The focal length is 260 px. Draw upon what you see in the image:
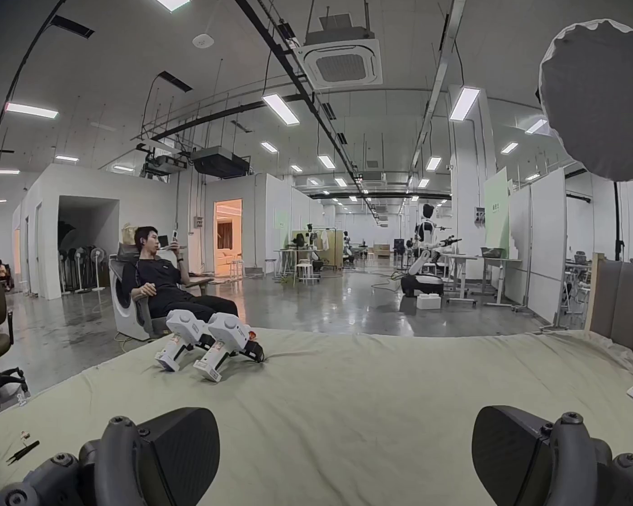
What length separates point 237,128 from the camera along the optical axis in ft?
22.140

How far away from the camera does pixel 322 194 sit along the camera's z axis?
773.5 cm

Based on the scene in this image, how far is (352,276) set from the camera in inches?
248.44

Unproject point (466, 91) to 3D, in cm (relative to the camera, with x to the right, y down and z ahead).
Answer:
(223.3, -266.8, 308.6)

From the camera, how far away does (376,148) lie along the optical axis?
299.97 inches

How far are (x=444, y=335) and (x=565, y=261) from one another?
5.107 feet

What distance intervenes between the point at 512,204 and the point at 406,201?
3.861 m

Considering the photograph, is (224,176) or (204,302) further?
(224,176)

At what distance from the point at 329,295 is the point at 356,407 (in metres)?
3.989

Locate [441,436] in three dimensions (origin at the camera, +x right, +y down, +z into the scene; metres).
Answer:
(0.235, 0.350, 0.364)

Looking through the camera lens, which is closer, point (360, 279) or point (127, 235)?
point (127, 235)

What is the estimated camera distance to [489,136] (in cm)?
492.3

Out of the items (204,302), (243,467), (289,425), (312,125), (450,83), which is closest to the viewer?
(243,467)

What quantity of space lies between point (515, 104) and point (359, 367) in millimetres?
7836

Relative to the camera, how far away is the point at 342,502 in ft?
0.800

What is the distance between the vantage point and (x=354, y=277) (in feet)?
20.660

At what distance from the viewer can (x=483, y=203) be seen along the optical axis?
4.991 metres

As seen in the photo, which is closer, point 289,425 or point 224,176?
point 289,425

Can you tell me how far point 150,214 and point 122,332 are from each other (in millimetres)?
5424

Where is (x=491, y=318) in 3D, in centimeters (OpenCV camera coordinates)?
(214.2, 76.1, 257.2)

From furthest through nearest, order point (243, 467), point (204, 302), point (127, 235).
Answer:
1. point (127, 235)
2. point (204, 302)
3. point (243, 467)

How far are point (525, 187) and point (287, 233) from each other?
625.5cm

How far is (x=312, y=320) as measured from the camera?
10.016 feet
